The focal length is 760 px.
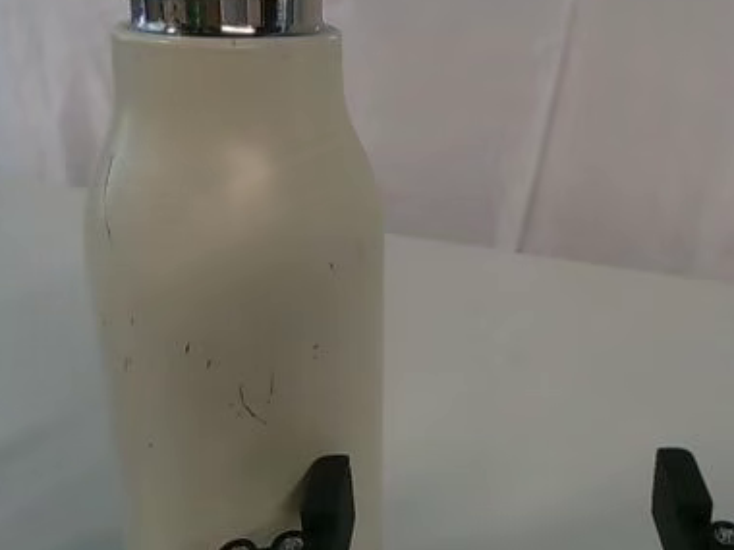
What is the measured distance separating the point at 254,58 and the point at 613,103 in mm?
458

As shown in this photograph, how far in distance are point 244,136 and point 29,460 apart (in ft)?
0.87

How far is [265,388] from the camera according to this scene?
0.16 m

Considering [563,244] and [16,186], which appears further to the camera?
[16,186]

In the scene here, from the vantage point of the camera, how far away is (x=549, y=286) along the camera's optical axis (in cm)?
51.2

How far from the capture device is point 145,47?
0.477 ft

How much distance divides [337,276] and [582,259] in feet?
1.54

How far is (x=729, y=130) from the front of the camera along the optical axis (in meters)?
0.52

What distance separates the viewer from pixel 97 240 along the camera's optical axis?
0.523 feet

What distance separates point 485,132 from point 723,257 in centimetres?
21.0

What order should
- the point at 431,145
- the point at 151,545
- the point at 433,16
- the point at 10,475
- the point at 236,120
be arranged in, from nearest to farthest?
the point at 236,120
the point at 151,545
the point at 10,475
the point at 433,16
the point at 431,145

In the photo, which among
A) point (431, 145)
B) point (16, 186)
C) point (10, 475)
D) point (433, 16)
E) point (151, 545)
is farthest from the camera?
point (16, 186)

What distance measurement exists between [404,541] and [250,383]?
17.1 cm

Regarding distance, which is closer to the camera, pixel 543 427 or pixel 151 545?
pixel 151 545

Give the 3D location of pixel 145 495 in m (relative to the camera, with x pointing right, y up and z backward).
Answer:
(-0.047, -0.048, -0.176)

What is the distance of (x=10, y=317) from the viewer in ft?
1.56

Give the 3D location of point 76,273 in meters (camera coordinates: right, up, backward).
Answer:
(-0.190, 0.002, -0.532)

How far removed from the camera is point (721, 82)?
1.680ft

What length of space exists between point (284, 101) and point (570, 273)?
0.42 meters

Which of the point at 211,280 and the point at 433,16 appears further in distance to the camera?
the point at 433,16

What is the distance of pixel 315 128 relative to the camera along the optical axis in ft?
0.51

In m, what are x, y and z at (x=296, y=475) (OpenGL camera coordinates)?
(-0.016, -0.046, -0.182)

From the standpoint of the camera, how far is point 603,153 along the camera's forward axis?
56.0 centimetres
